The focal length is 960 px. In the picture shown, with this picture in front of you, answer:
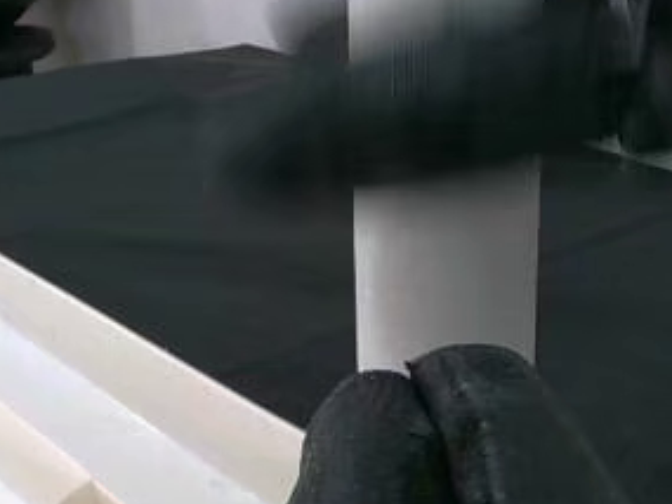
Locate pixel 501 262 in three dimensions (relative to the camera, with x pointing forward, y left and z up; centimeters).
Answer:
(19.5, -3.4, -0.2)

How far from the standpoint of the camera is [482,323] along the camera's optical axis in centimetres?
19.9

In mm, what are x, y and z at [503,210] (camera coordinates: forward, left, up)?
(190, -33, 8)

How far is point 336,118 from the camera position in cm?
17.2

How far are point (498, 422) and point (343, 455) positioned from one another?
13mm

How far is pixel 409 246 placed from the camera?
19.2cm

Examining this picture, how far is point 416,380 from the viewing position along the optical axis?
0.297 feet

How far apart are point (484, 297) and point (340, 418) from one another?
0.383 feet

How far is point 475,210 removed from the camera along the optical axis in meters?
0.187

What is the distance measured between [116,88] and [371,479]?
2.709 feet

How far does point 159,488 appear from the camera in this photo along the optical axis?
27.7 cm

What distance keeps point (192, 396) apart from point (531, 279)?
0.129 meters

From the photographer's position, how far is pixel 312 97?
0.575 feet

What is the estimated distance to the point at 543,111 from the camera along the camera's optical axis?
0.550ft

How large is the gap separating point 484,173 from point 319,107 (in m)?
0.033

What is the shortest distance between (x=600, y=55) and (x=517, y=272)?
0.167 feet

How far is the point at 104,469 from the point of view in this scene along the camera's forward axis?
0.287 m

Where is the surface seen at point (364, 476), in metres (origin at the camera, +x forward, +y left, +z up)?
(0.071, -0.002, -0.017)
